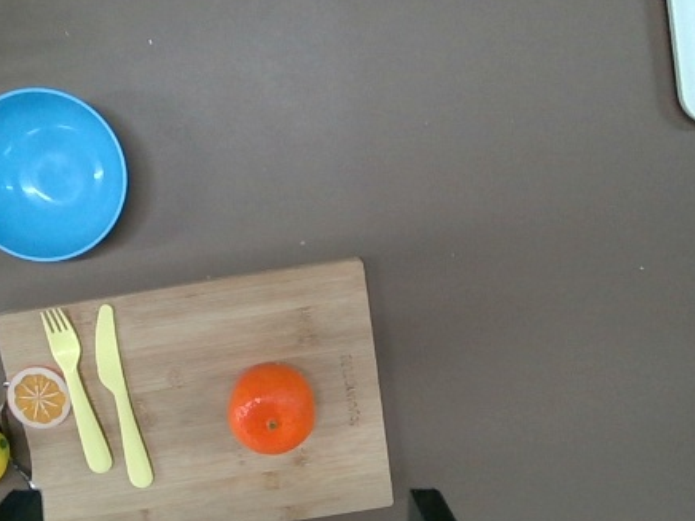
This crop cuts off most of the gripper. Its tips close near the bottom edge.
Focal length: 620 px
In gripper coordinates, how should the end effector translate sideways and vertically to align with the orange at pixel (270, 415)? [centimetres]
right by 1.3 / down by 8.4

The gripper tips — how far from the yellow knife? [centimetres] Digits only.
40.2

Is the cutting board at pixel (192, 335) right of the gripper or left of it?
left

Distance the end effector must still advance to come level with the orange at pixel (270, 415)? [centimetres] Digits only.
32.9

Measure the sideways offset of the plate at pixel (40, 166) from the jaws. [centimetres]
left by 17.9

